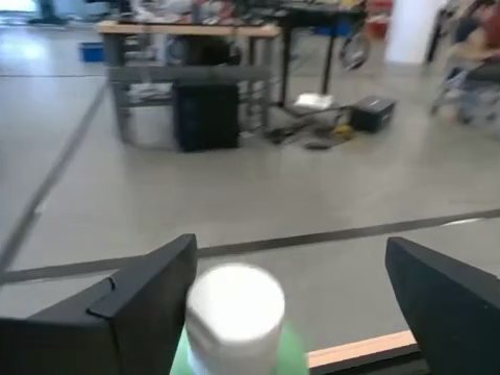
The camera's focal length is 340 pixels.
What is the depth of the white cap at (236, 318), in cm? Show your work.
True span ≈ 2.6 cm
Edges: (185, 318), (283, 318)
Span in pixels = 283 − 185 = 98 px
Distance = focal length × true span ÷ span in pixels = 340 × 2.6 ÷ 98 = 9.0 cm
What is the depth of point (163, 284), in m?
0.08
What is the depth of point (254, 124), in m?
2.88
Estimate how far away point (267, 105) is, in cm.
274.9
